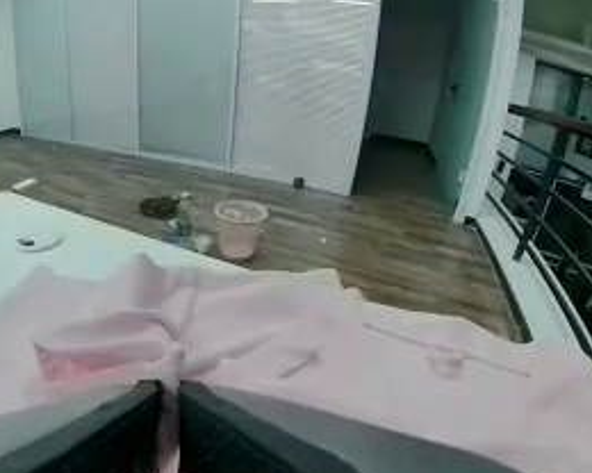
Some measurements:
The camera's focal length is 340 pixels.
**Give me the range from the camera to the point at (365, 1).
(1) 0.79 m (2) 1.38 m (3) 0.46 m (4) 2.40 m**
4

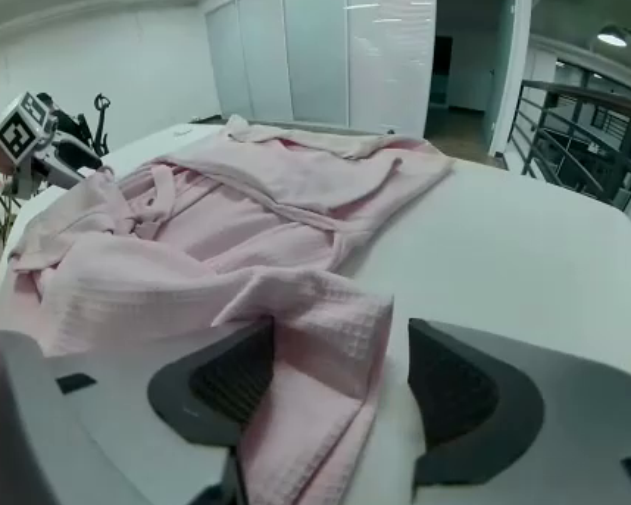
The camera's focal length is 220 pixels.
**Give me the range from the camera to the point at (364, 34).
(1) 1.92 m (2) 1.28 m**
1

